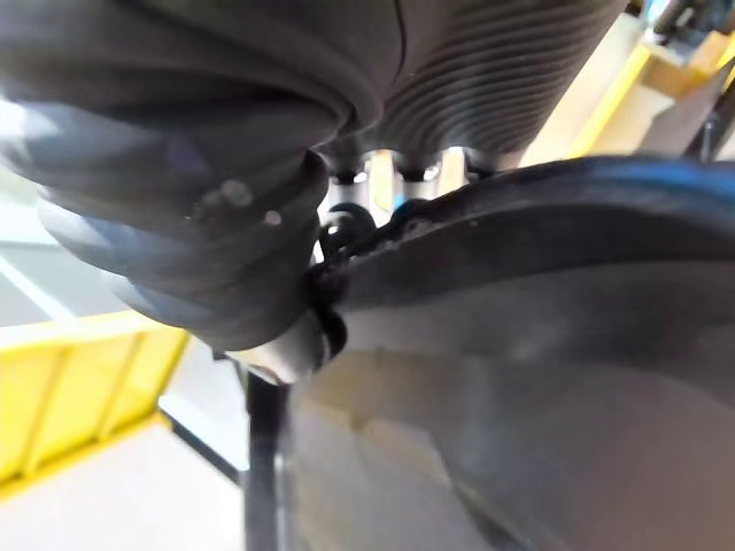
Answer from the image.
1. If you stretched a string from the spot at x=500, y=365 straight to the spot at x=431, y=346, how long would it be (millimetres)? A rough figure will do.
approximately 21 mm
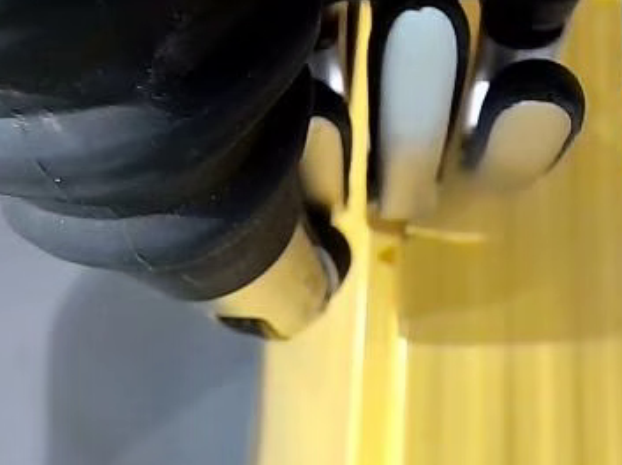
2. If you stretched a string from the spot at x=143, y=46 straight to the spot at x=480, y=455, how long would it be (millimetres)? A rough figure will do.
approximately 150 mm
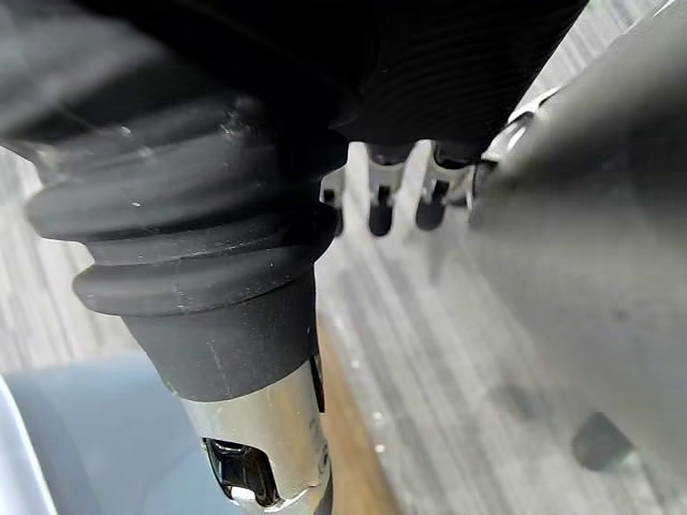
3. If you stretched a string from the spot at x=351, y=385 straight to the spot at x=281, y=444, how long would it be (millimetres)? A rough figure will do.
approximately 590 mm
